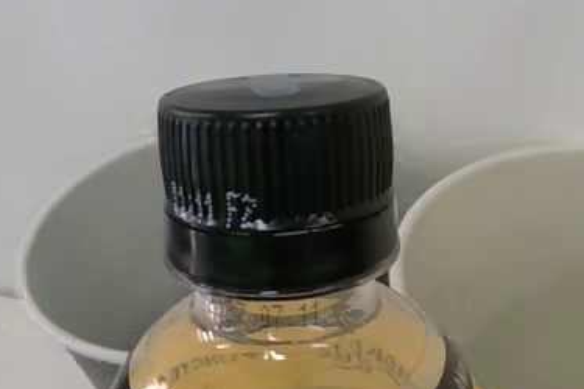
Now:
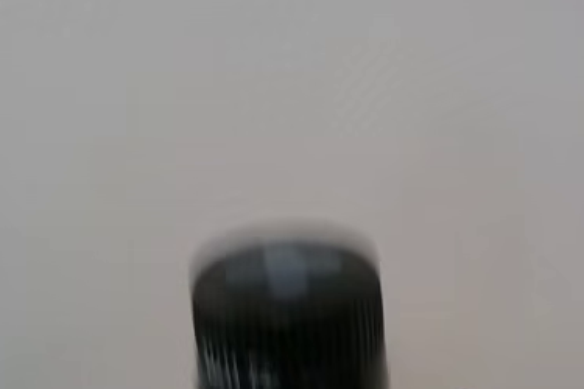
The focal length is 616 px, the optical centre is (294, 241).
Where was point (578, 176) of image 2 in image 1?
out of view
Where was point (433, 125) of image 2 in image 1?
out of view
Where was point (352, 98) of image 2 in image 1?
out of view
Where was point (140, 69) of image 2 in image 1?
out of view
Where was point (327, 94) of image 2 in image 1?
out of view
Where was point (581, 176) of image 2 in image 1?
out of view
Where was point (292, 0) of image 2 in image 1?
out of view
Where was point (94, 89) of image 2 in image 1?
out of view
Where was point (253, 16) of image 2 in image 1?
out of view
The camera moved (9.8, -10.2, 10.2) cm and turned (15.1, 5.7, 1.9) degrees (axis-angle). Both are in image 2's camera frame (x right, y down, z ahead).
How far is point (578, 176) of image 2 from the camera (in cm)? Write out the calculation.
Same point in image 1: out of view, so can't triangulate
Estimated depth ≈ 18.7 cm
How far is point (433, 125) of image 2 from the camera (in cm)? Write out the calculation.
Same point in image 1: out of view, so can't triangulate
Estimated depth ≈ 19.3 cm
